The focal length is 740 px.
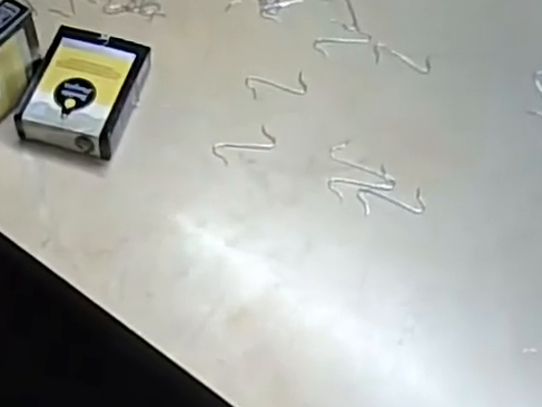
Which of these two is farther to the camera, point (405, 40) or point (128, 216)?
point (405, 40)

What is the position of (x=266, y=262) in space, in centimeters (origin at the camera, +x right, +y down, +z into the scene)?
(-0.4, 3.1, 38.6)

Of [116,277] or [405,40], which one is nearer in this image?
[116,277]

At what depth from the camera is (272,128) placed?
431mm

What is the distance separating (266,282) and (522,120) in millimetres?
184

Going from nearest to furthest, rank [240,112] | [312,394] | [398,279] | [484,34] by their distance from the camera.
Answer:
[312,394] < [398,279] < [240,112] < [484,34]

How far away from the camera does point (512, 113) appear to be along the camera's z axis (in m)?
0.46

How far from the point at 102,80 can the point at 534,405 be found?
0.27 metres

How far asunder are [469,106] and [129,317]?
0.23 m

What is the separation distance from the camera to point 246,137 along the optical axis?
425 mm

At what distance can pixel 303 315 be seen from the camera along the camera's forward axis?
0.37 metres

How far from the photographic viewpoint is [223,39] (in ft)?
1.51

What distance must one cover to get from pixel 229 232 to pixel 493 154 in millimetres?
157

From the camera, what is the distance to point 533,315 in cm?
39.2

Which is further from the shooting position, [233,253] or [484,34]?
[484,34]

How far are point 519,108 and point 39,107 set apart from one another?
27.5cm

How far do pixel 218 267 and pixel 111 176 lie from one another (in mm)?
78

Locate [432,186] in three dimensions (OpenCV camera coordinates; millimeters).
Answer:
(85, -9, 423)

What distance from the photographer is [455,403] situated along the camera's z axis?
1.185 ft

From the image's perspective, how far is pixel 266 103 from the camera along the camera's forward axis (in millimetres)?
439

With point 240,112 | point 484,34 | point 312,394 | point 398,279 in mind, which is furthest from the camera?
point 484,34

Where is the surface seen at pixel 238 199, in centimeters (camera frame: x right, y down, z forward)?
(-1.9, -0.2, 40.4)

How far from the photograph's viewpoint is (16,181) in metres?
0.39
